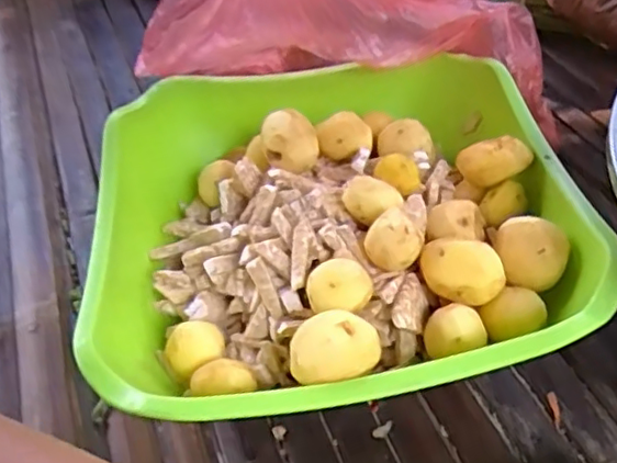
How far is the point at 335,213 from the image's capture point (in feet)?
1.309

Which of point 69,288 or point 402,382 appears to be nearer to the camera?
point 402,382

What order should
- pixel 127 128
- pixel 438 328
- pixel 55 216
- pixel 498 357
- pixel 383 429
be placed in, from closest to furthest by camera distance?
pixel 498 357
pixel 438 328
pixel 383 429
pixel 127 128
pixel 55 216

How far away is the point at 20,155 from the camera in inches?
23.31

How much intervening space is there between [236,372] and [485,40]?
0.308 metres

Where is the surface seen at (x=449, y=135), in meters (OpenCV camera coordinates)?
(0.105, -0.071, 0.505)

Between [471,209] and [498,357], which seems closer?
[498,357]

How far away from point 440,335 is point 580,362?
11.0cm

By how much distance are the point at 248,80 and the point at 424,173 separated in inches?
6.11

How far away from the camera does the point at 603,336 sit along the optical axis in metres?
0.419

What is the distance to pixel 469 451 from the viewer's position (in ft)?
1.264

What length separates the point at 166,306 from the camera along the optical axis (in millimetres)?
410

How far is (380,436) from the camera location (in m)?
0.390

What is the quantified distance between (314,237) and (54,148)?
1.140 feet

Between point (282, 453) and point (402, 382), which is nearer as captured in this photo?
point (402, 382)

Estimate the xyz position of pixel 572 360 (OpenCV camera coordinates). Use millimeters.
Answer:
(159, 78, 409)

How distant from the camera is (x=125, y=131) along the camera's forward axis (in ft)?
1.564

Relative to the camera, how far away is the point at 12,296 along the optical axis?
488mm

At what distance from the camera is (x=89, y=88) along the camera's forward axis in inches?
26.93

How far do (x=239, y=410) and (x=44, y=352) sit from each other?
0.633 ft

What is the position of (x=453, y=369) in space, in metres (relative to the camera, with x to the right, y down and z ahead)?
(0.068, 0.065, 0.319)

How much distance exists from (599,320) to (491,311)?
0.056m

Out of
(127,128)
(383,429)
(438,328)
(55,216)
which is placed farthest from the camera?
(55,216)
